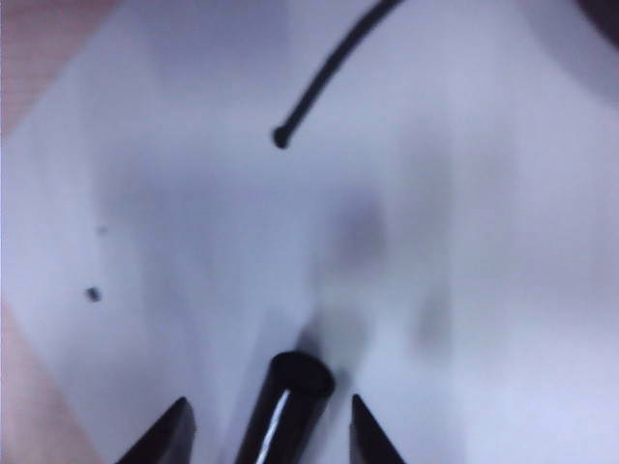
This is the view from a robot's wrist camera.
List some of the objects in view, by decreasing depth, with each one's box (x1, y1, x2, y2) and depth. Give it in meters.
- dark round object: [86, 287, 102, 303]; 0.147 m
- black cable: [273, 0, 402, 149]; 0.115 m
- black cylinder: [235, 352, 335, 464]; 0.109 m

